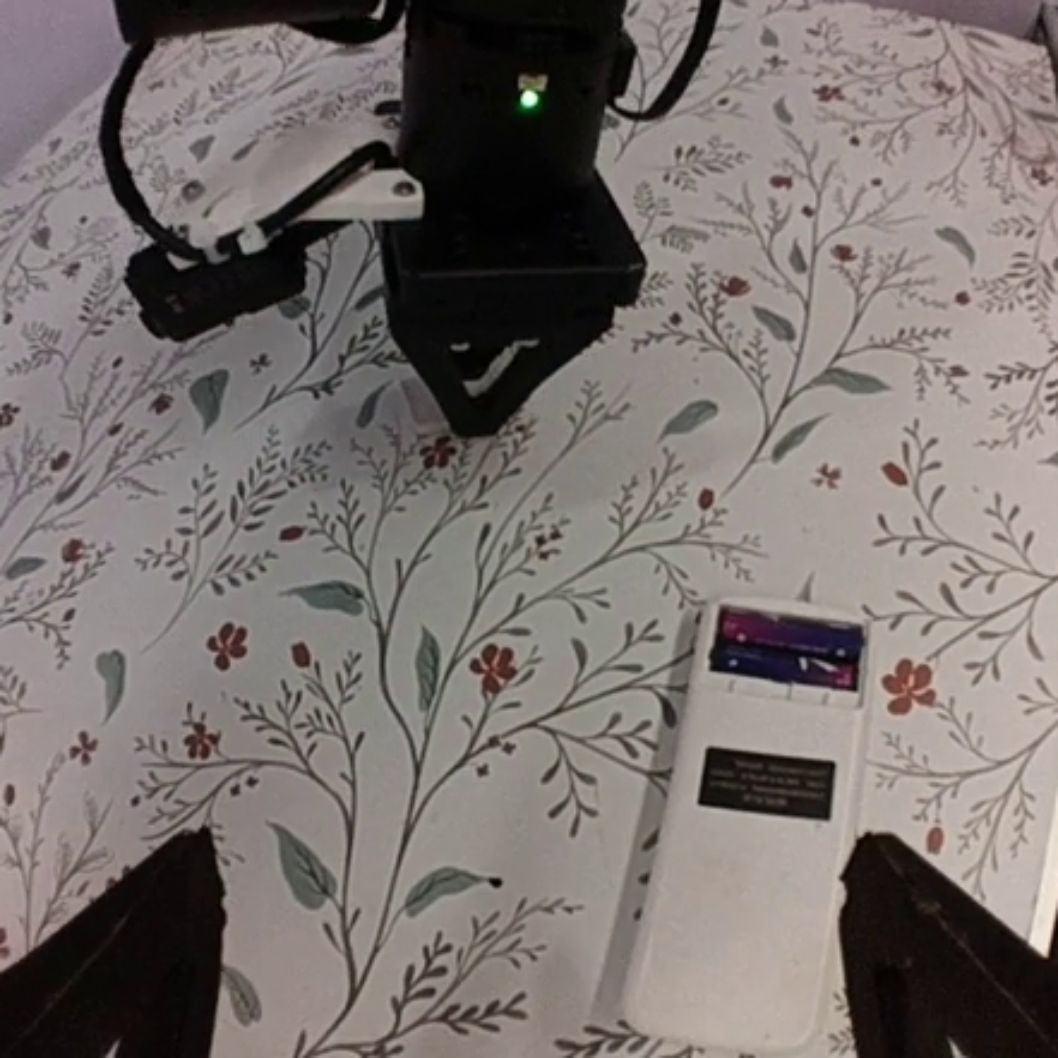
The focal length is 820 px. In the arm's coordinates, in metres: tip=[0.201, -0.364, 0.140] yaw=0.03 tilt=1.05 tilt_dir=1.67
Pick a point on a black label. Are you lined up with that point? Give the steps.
Black label: at (759, 783)
Going straight down, the gripper lands at: (588, 929)
Error right in the image ≈ 0.048 m
Error up in the image ≈ 0.038 m
Image right, in the arm's axes = (cos(yaw), sin(yaw)) = (cos(0.03), sin(0.03)) = (1.000, 0.030)
Image up, in the arm's axes = (-sin(yaw), cos(yaw)) = (-0.030, 1.000)
Move = error right × image right + error up × image up = 0.048 × (1.000, 0.030) + 0.038 × (-0.030, 1.000) = (0.047, 0.039) m
Goal = tip + move = (0.201, -0.364) + (0.047, 0.039) = (0.248, -0.325) m
Distance to move = √(0.047² + 0.039²) = 0.061 m
Lined up (within 0.02 m)? 0.061 ≥ 0.02, so no
